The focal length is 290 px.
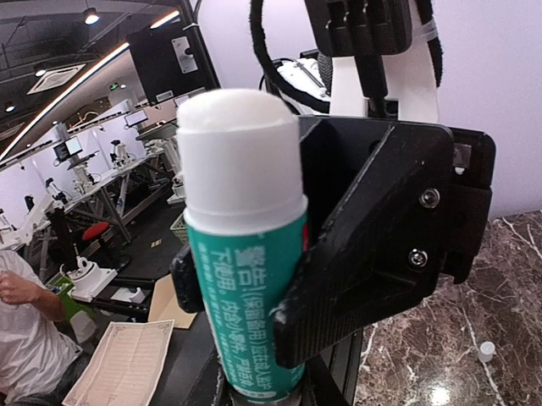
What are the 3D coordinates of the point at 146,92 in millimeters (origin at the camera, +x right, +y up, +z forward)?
(-327, 310, 726)

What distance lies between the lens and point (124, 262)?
2765 mm

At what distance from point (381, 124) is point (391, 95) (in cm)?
2.4

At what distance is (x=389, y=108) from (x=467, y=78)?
0.585m

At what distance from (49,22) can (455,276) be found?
4.304 meters

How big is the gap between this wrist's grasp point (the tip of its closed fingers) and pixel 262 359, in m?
0.039

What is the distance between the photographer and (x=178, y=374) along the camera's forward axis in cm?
47.2

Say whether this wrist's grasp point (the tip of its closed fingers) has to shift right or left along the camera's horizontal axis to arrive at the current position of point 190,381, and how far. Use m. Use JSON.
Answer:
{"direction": "left", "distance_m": 0.133}

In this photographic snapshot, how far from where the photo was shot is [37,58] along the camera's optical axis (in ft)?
9.974

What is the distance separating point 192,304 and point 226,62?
687 mm

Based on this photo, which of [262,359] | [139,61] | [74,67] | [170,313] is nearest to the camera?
[262,359]

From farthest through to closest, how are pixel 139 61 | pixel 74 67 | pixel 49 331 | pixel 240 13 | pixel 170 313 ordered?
1. pixel 74 67
2. pixel 49 331
3. pixel 139 61
4. pixel 170 313
5. pixel 240 13

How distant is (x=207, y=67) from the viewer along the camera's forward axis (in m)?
0.645

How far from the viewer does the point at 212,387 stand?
0.063m

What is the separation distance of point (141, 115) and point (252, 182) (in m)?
4.561

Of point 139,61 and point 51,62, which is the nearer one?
point 139,61

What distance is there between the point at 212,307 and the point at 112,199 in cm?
395.4

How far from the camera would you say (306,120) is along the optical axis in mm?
113

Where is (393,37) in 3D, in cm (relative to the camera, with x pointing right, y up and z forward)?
(4.4, 5.6, 7.9)

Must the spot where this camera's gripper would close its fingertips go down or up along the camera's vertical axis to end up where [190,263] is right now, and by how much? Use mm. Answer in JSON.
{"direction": "up", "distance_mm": 38}

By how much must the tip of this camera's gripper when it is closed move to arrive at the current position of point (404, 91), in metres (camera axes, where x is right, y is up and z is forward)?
(0.058, 0.098, 0.011)

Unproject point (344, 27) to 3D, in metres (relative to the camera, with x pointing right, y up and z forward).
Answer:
(0.029, 0.062, 0.087)

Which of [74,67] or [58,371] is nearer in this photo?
[58,371]

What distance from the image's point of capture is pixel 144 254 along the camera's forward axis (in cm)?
281.0

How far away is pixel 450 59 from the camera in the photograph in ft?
1.570

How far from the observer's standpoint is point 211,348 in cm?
51.5

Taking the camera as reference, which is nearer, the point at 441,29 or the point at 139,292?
the point at 441,29
